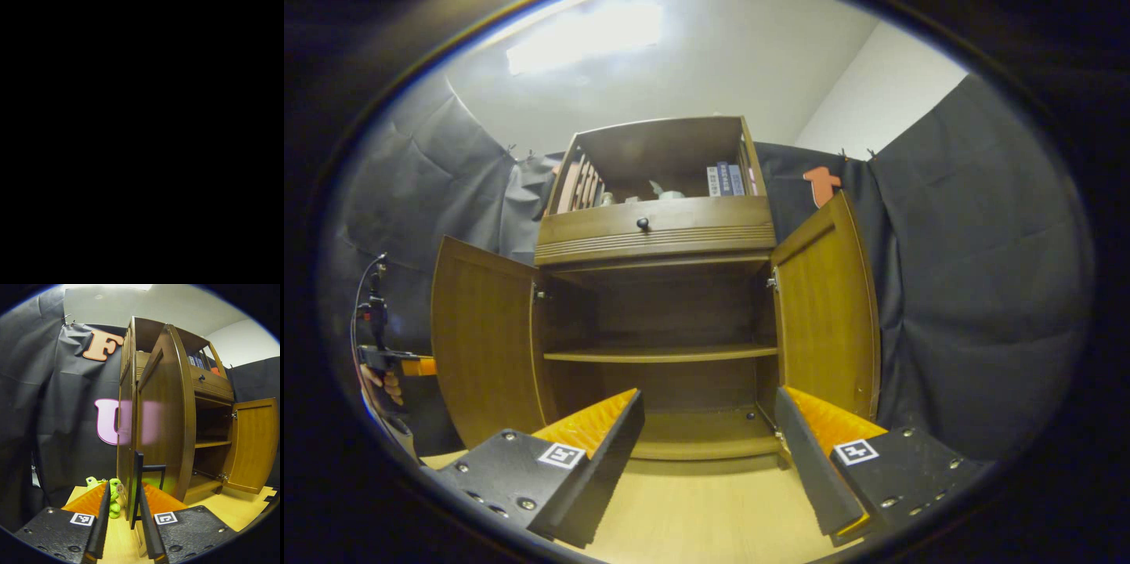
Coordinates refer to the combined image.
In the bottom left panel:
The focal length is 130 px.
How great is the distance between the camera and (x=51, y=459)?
0.47 meters

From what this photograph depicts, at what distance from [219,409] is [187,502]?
24.80 inches

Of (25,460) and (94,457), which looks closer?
(25,460)

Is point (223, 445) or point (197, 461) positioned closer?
point (223, 445)

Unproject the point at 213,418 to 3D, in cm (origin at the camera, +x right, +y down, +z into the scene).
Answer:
(46.8, -4.2, 69.7)

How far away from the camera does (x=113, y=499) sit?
401mm

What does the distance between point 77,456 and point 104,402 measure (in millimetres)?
402

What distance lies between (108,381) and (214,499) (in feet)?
3.48

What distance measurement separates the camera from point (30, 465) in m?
0.37

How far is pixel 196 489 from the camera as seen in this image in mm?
552

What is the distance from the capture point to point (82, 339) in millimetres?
612

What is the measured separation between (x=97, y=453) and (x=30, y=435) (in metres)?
0.41

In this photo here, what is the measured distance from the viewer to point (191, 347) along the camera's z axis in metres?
0.74

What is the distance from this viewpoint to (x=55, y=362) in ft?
1.54

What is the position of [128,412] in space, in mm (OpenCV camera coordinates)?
(-38, -44, 431)

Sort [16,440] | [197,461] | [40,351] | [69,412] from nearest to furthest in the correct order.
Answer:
[16,440]
[40,351]
[69,412]
[197,461]

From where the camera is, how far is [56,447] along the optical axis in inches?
19.59

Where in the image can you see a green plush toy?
(112, 501)
